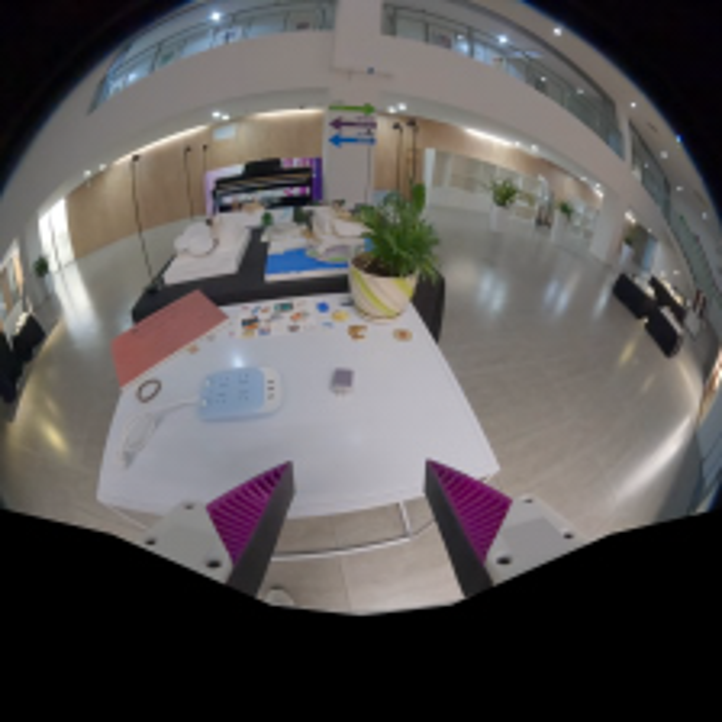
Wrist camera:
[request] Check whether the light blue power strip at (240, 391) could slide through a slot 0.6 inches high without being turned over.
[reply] no
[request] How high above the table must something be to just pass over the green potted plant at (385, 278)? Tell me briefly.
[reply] The top of the green potted plant at (385, 278) is 11.8 inches above the table.
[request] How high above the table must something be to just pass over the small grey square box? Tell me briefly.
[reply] The top of the small grey square box is 0.8 inches above the table.
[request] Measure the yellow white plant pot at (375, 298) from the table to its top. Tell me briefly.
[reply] As it sits, the yellow white plant pot at (375, 298) is 5.4 inches tall.
